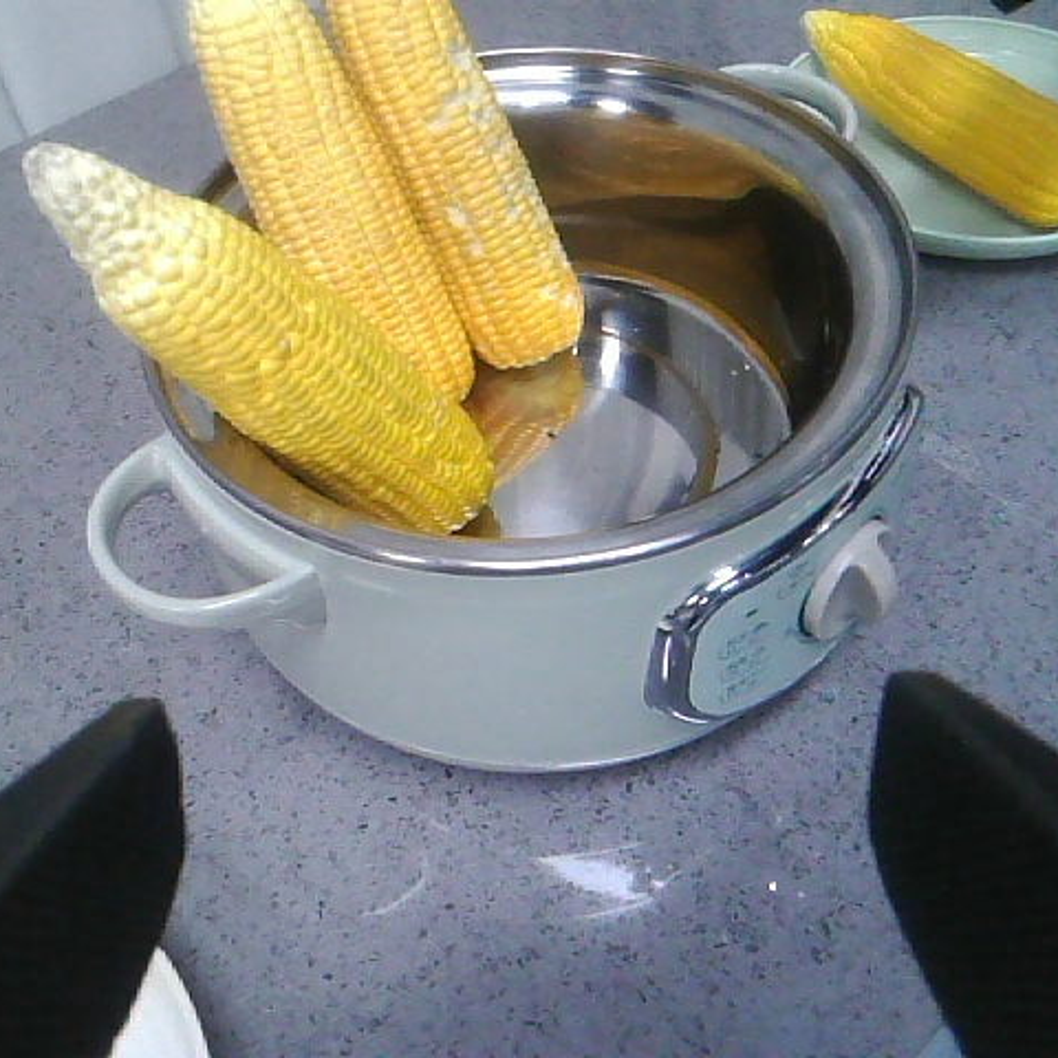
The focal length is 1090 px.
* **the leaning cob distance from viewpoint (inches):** 11
